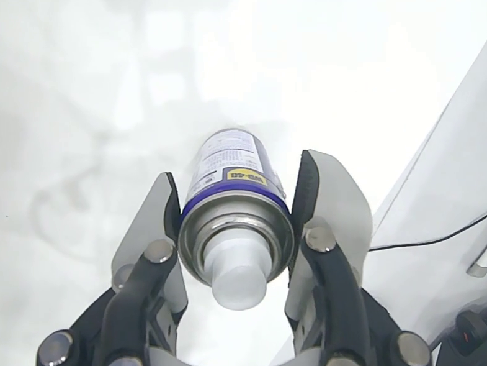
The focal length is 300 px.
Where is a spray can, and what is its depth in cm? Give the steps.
Location: (236, 230)
Opposite edges: (185, 206), (293, 234)
Span in pixels = sqrt((293 - 185)^2 + (234 - 206)^2) = 112 px
Actual span ≈ 3.8 cm
Depth = focal length * actual span / span in pixels = 300 * 3.8 / 112 = 10.2 cm
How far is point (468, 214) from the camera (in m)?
0.962
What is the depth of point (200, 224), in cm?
10.0
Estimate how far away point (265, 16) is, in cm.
16.8
